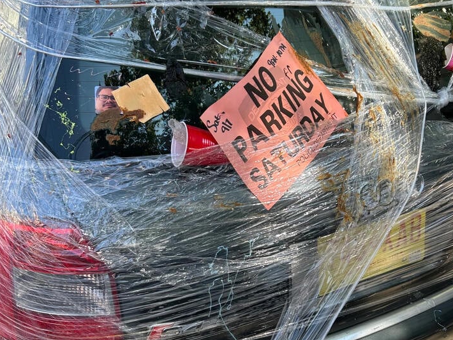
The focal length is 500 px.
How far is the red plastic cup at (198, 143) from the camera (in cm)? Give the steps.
Opposite edges: (170, 158), (227, 158)
Real span: about 17.0 cm
Apparent span = 227 - 170 = 57 px
Distance = focal length * real span / apparent span = 500 * 17.0 / 57 = 149.1 cm
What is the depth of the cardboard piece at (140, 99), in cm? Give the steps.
Opposite edges: (120, 111), (159, 91)
Real span: about 13.3 cm
Apparent span = sqrt((159 - 120)^2 + (111 - 91)^2) = 44 px
Distance = focal length * real span / apparent span = 500 * 13.3 / 44 = 151.1 cm
